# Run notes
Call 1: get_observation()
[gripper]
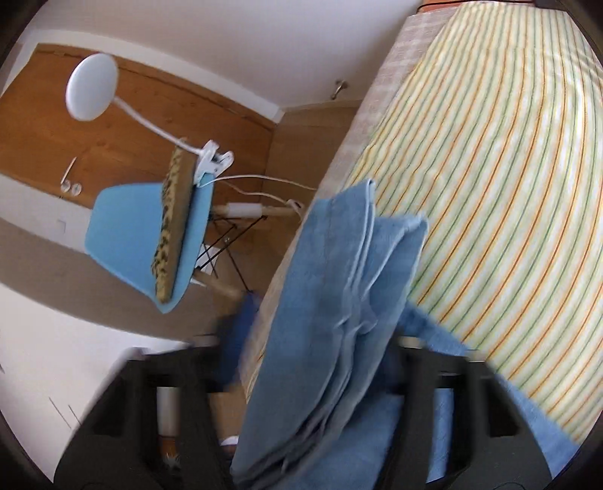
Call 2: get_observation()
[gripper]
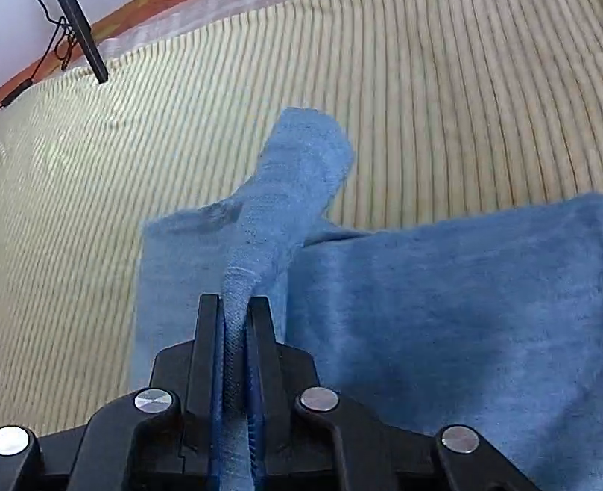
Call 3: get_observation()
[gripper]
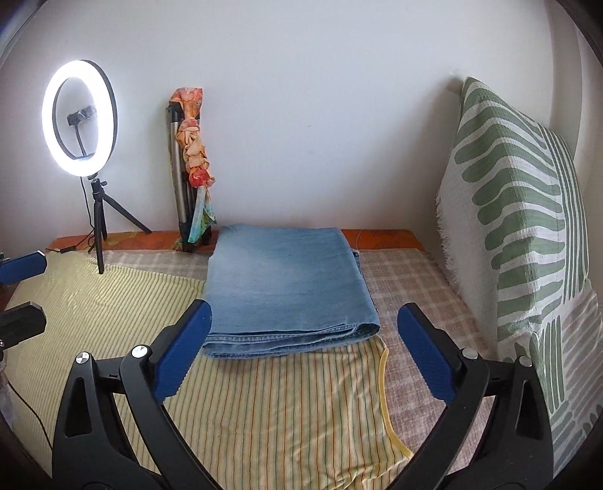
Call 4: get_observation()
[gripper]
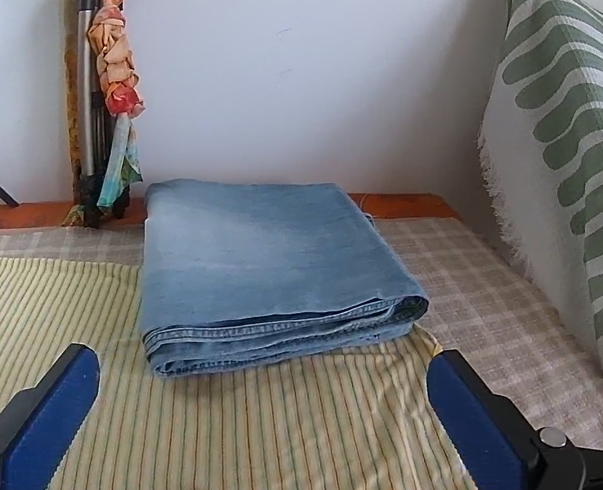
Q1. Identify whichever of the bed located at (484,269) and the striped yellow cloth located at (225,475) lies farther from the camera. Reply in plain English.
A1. The farther one is the bed.

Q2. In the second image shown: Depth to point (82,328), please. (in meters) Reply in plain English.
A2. It's about 0.333 m away.

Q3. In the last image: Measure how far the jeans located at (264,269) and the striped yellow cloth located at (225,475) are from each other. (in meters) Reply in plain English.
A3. It's about 0.185 m.

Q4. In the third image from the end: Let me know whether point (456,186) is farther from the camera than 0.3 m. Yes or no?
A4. no

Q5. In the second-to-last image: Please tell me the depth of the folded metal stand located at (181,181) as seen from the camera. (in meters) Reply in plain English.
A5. Roughly 0.381 m from the viewpoint.

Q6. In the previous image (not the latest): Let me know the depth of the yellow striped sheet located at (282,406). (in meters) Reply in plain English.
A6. Roughly 0.226 m.

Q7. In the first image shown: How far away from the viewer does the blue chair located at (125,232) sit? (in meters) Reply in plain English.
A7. Roughly 0.623 m from the viewpoint.

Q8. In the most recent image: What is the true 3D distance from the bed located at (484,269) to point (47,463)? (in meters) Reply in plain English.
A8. My estimate is 0.506 m.

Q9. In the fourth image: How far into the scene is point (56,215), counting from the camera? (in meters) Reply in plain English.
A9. Depth: 0.468 m.

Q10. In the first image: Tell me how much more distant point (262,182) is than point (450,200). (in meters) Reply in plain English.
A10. My estimate is 1.128 m.

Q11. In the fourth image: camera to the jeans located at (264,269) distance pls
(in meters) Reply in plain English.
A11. Estimated at 0.358 m.

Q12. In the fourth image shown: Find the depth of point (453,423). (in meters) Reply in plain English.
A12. Around 0.089 m.

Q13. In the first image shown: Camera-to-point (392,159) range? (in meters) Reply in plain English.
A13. Close to 0.124 m.

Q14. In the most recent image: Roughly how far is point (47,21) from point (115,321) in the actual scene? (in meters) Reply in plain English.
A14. Looks like 0.379 m.

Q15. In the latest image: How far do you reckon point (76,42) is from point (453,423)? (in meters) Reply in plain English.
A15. approx 0.495 m

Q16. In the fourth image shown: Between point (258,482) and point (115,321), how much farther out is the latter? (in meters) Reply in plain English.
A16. I'd say 0.103 m.

